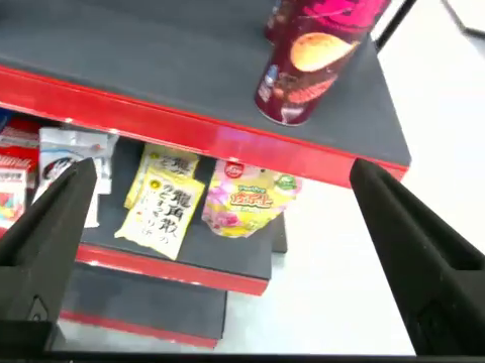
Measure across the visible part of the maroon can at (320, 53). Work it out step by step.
Real span ≈ 5.9 cm
Edge pixels: (285, 28), (341, 68)
Apparent span = √((341 - 285)² + (68 - 28)²) = 69 px
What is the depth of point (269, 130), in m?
0.333
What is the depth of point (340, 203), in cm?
150.1
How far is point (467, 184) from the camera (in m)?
1.776
